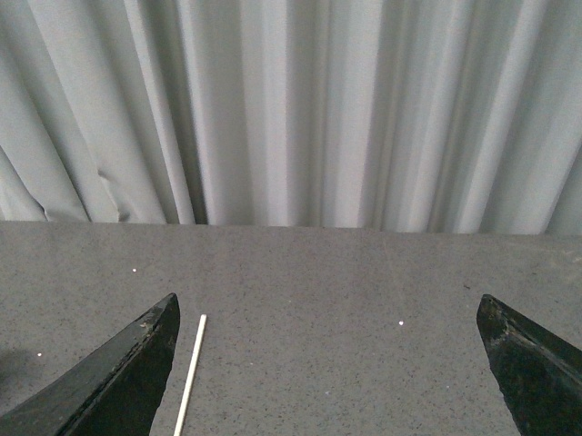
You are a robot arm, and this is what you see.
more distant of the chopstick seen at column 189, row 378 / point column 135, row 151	Point column 135, row 151.
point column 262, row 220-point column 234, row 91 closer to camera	Point column 234, row 91.
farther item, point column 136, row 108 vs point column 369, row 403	Point column 136, row 108.
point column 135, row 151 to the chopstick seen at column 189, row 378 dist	0.408 m.
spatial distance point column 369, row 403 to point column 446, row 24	0.512 m.
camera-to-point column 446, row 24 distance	0.514 m.
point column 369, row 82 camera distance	0.564 m.
